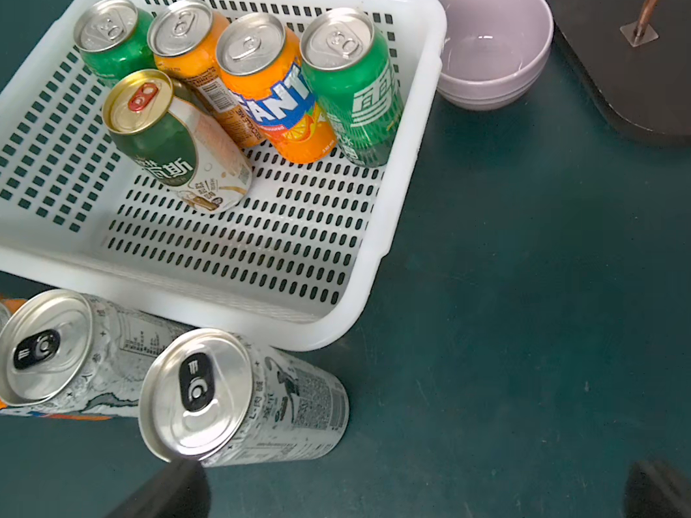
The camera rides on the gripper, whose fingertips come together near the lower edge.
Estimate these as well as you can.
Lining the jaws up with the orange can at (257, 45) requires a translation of 11.2 cm to the left and 6.2 cm up.
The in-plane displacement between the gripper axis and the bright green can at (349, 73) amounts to 4.2 cm to the left and 4.7 cm up.
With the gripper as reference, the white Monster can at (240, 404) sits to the left.
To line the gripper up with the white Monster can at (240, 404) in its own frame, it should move 7.5 cm to the left and 6.0 cm down.
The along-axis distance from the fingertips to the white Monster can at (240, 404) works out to 8.0 cm.
